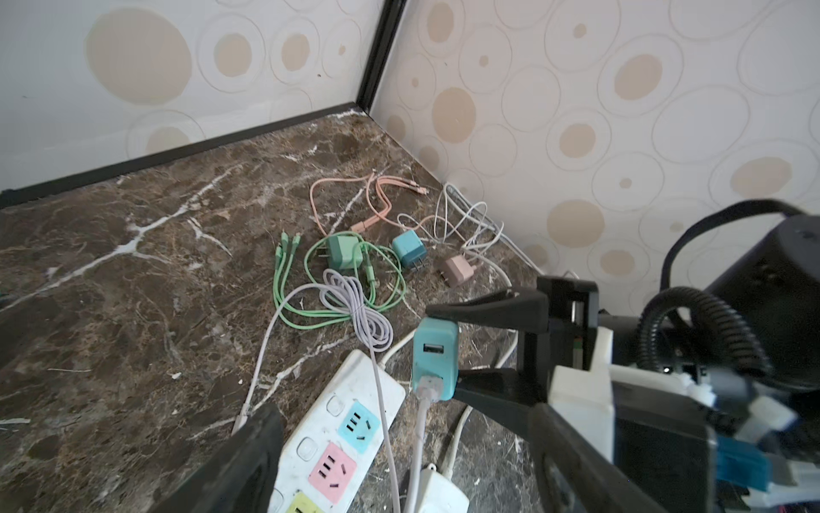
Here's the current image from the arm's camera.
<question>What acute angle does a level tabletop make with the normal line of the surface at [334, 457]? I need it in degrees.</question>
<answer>85</answer>
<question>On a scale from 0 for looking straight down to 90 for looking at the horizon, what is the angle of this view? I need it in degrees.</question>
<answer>43</answer>
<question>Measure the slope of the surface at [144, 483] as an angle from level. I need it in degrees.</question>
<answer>0</answer>
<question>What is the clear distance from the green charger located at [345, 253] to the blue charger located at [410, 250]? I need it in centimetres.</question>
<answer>6.0</answer>
